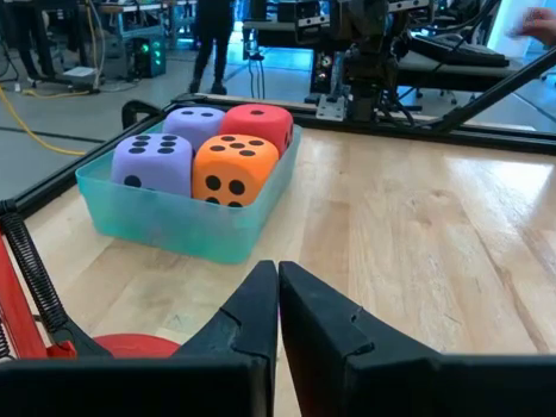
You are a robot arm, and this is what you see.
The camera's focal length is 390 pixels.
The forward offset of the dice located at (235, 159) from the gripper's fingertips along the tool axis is 0.269 meters.
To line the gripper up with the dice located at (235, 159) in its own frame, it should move 0.016 meters to the left and 0.029 meters down.
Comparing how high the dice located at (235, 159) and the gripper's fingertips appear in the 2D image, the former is higher.
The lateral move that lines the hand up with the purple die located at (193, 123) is 0.068 meters to the left.
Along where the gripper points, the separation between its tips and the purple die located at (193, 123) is 0.378 meters.
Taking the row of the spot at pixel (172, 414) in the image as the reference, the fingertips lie above it.
